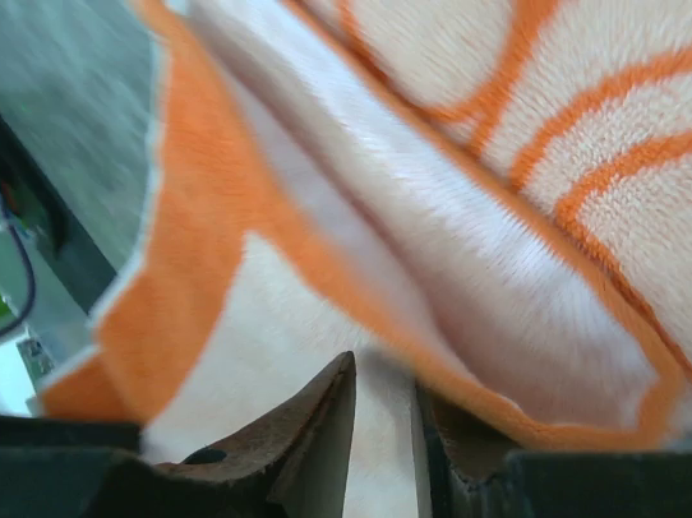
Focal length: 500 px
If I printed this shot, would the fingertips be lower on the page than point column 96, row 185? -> yes
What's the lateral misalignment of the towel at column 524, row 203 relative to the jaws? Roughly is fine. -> right 3cm
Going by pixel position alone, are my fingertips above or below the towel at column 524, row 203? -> below
